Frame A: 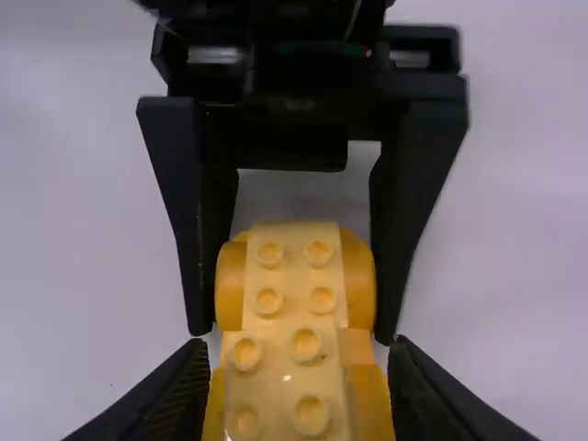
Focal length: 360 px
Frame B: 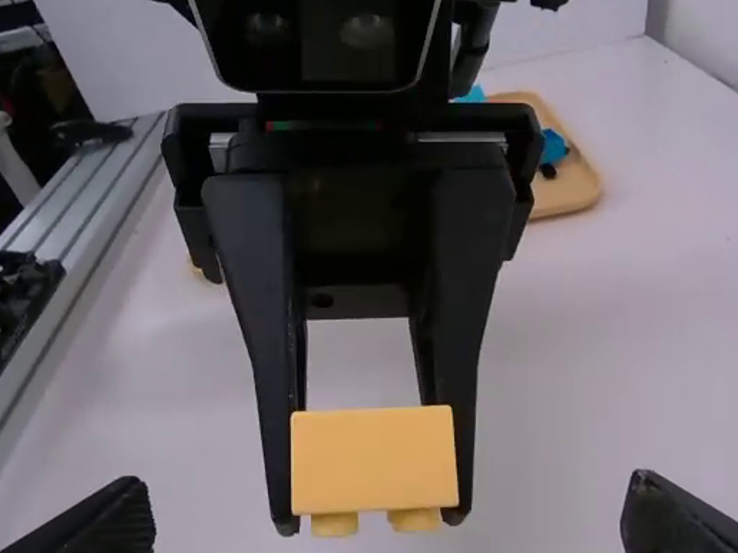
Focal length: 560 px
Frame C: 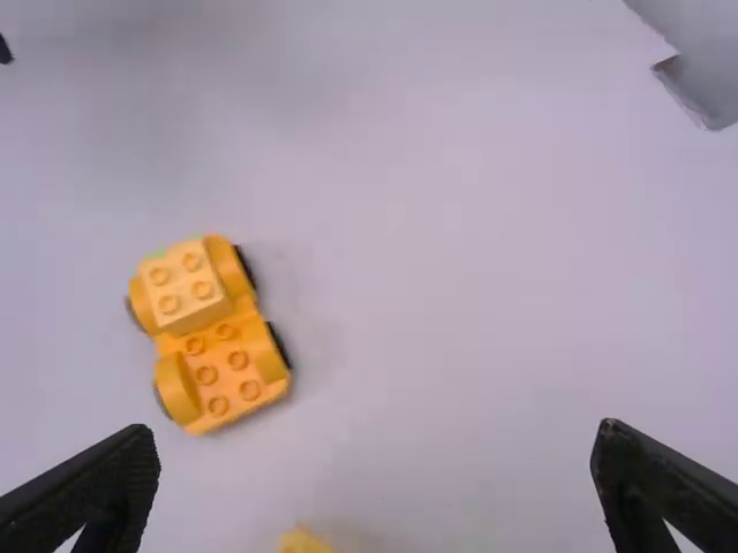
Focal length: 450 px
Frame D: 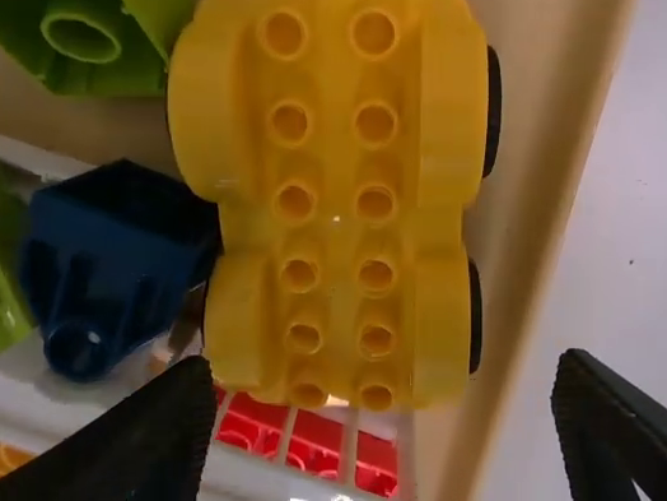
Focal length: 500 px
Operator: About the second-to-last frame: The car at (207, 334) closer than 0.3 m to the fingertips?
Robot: yes
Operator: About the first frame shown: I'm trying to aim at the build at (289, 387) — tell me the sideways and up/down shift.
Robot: left: 0.002 m and down: 0.006 m
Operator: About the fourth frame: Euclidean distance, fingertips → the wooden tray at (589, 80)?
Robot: 0.078 m
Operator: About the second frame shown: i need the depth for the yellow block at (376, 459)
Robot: 0.109 m
